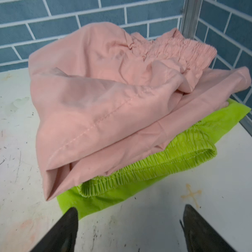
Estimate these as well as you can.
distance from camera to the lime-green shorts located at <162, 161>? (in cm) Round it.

18

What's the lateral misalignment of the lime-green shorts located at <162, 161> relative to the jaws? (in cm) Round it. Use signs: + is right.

5

